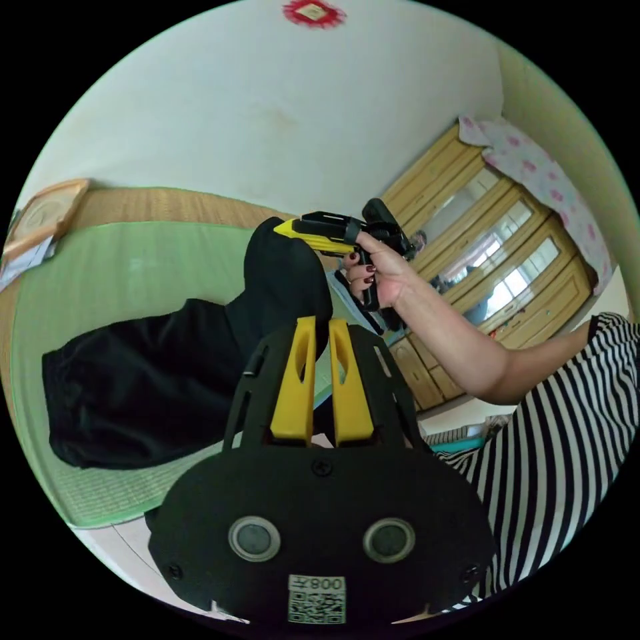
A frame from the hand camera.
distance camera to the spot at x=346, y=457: 50 millimetres
